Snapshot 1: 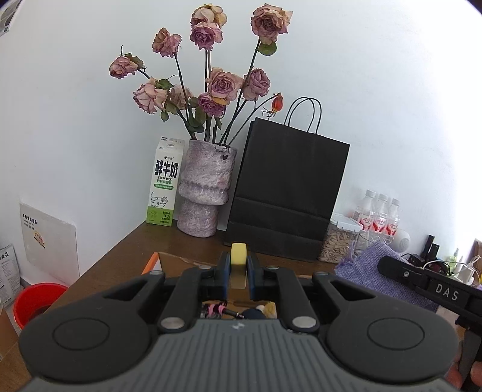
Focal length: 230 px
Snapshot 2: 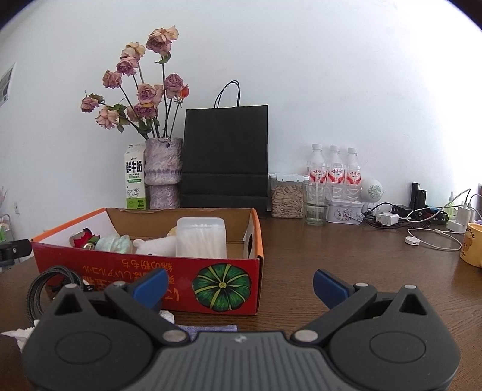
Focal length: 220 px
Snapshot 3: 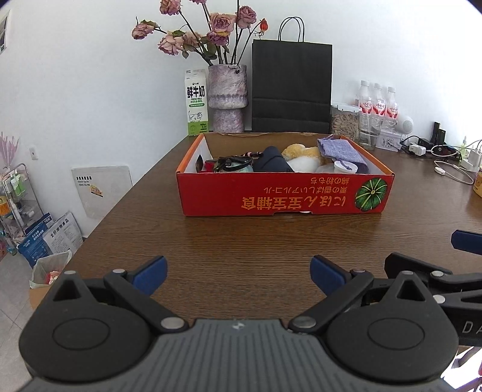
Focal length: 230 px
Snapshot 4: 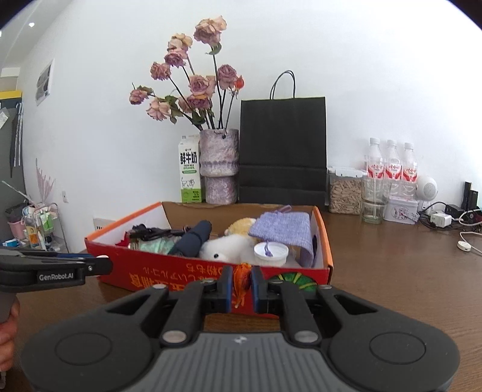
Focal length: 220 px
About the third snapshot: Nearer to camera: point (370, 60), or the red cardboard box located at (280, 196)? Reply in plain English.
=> Should be the red cardboard box located at (280, 196).
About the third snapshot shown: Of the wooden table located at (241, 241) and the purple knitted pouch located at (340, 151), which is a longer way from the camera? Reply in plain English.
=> Looks like the purple knitted pouch.
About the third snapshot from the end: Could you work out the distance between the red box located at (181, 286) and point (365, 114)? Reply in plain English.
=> That's roughly 76.9 cm.
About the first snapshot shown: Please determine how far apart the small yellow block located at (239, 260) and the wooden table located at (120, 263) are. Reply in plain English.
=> Somewhere around 34.5 cm.
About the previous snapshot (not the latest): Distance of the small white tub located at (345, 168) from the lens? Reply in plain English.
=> Maybe 33.2 cm.
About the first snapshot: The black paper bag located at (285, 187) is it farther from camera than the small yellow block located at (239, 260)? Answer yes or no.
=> Yes
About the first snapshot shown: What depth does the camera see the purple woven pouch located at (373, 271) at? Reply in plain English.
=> The camera is 18.8 cm from the purple woven pouch located at (373, 271).
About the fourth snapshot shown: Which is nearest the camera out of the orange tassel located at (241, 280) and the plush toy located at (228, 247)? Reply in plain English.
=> The orange tassel.
